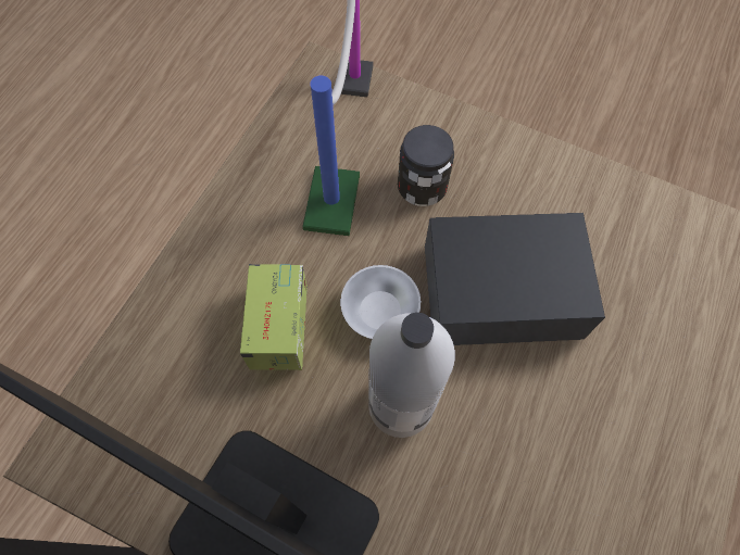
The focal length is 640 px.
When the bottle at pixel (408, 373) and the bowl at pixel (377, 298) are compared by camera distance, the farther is the bowl.
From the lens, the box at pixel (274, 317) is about 0.842 meters away.
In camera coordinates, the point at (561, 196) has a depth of 1.007 meters.
